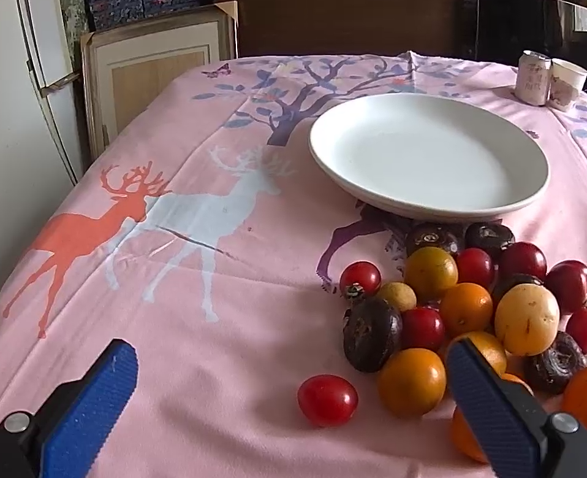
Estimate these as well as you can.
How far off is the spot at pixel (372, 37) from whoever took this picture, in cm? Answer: 119.0 cm.
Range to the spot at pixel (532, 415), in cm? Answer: 6.6 cm.
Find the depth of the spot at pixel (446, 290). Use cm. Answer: 22.6 cm.
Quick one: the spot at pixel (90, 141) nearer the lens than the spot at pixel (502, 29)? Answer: No.
